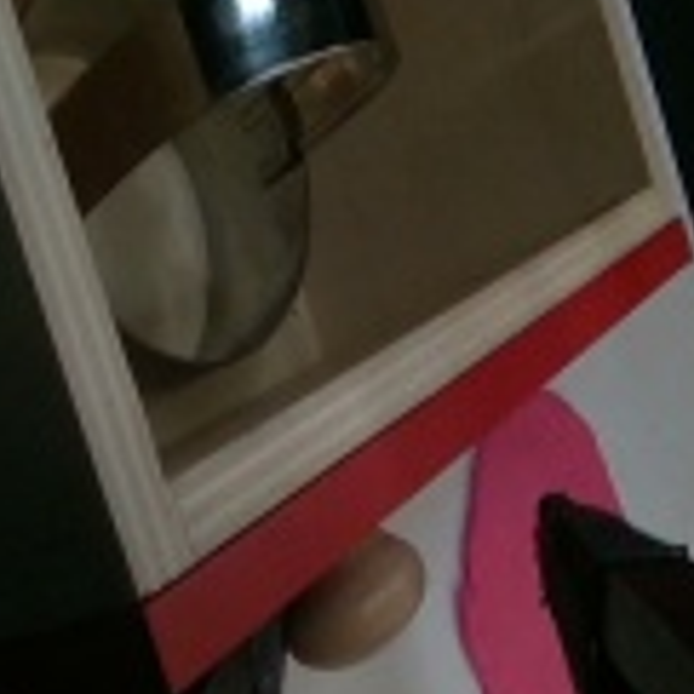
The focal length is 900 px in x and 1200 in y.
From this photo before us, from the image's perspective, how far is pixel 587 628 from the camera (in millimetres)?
121

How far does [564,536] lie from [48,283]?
0.08 metres

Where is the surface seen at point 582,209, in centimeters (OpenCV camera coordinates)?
(3.8, -1.6, 14.2)

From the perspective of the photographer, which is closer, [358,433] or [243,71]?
[358,433]

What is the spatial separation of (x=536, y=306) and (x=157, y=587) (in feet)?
0.19

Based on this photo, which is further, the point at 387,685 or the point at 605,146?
the point at 387,685

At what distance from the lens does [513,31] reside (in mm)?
144

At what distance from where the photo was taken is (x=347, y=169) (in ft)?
0.56

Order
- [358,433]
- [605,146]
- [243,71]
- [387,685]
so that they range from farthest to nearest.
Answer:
[387,685] → [605,146] → [243,71] → [358,433]

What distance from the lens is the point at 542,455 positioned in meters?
0.25

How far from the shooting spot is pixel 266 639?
0.12 meters

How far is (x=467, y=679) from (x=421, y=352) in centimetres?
13.3

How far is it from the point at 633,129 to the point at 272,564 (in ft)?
0.27

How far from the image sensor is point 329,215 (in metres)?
0.18

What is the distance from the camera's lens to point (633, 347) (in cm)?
30.2

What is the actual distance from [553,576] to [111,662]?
7.8 centimetres

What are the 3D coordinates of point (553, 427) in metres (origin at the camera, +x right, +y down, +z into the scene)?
(0.059, 0.017, 0.254)

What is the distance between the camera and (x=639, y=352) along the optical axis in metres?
0.30

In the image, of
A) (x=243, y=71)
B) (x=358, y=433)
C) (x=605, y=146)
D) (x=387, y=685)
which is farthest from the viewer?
(x=387, y=685)

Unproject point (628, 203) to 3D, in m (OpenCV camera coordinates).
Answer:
(0.043, -0.016, 0.135)

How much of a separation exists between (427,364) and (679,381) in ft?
0.81

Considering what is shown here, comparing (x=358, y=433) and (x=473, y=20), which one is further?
(x=473, y=20)

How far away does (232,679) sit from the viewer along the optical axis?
0.332 feet
